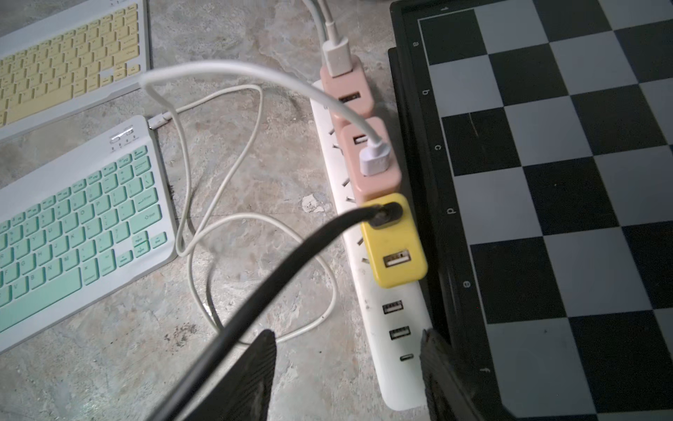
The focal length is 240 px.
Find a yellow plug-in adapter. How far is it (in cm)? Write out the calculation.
Pixel: (398, 262)
Edges: (366, 248), (417, 233)
Span in the image = sqrt((417 - 366)^2 + (248 - 233)^2) = 53 px
Actual span ≈ 2.5 cm
Distance from the camera = focal length * actual span / span in the image = 240 * 2.5 / 53 = 11.3 cm
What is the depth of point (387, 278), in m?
0.112
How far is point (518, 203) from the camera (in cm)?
14.0
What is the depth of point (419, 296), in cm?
14.9
